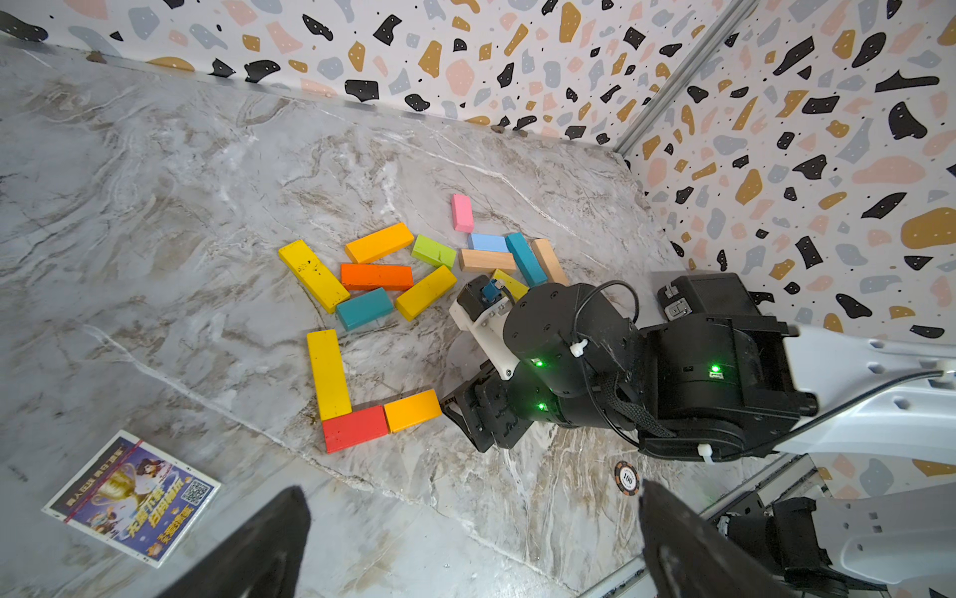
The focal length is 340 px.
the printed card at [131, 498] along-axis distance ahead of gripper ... 11 centimetres
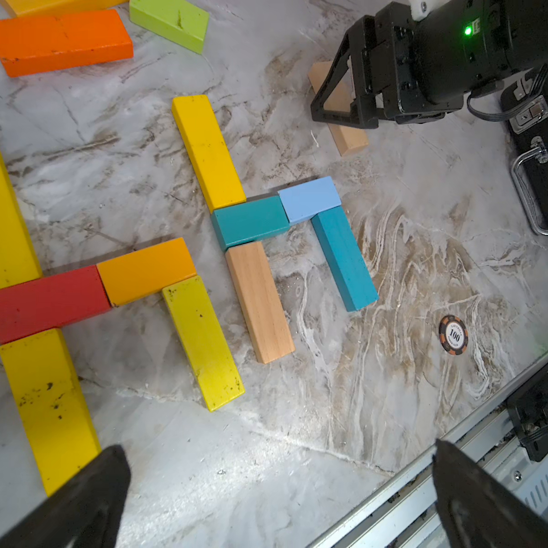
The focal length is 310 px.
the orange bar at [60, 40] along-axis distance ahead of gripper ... 21 centimetres
